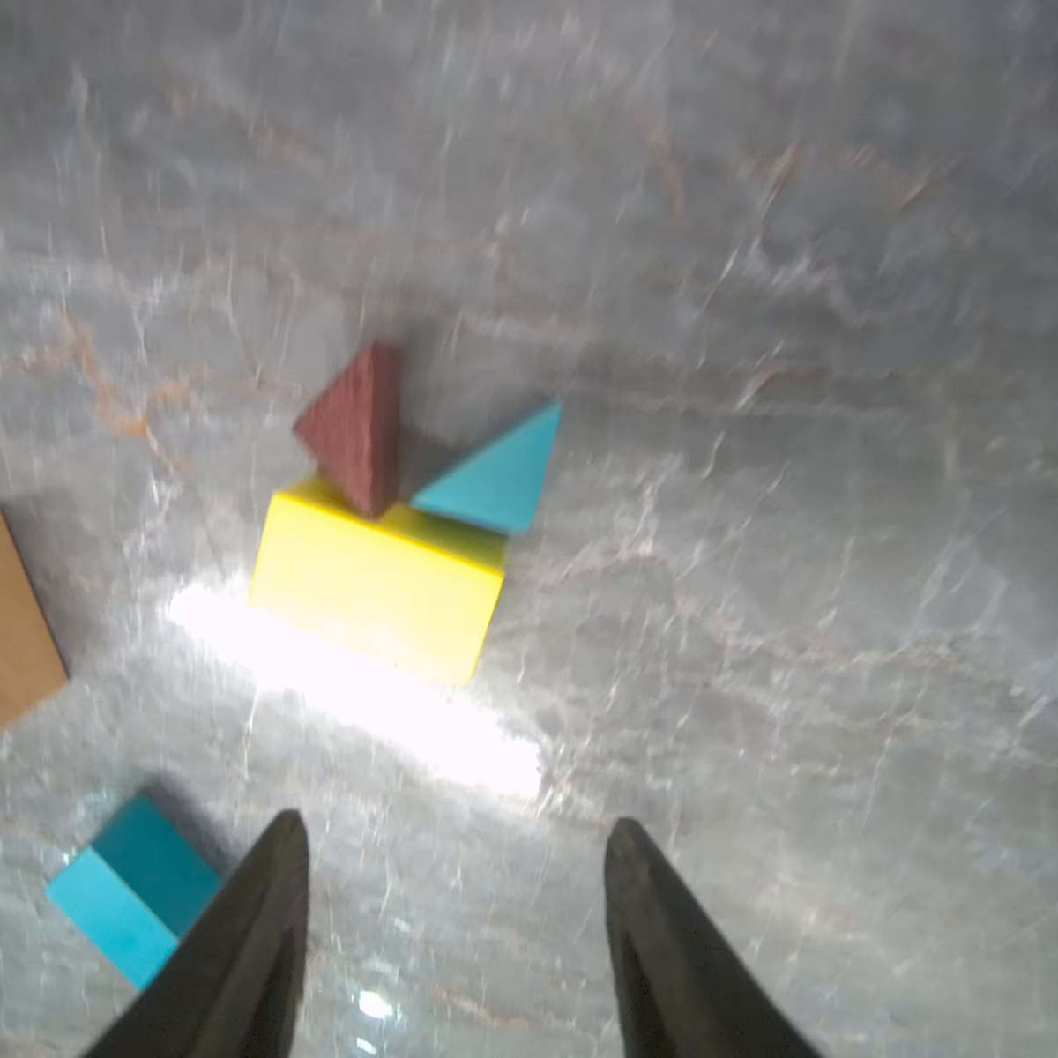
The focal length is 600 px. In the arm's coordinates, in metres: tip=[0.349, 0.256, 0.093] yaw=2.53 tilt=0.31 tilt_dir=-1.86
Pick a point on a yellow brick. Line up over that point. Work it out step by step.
Yellow brick: pixel (392, 585)
Spot straight below the gripper: (477, 647)
Offset right in the picture ~ -0.019 m
Offset up in the picture ~ 0.026 m
Picture right, in the arm's axes = (cos(yaw), sin(yaw)) = (cos(2.53), sin(2.53)) = (-0.819, 0.574)
Picture up, in the arm's axes = (-sin(yaw), cos(yaw)) = (-0.574, -0.819)
Move = offset right * picture right + offset up * picture up = -0.019 * (-0.819, 0.574) + 0.026 * (-0.574, -0.819) = (0.001, -0.032) m
Target = tip + move = (0.349, 0.256) + (0.001, -0.032) = (0.350, 0.224) m
Length of the move = sqrt(0.001**2 + (-0.032)**2) = 0.032 m
Lined up before the move (within 0.02 m)? 0.032 >= 0.02, so no
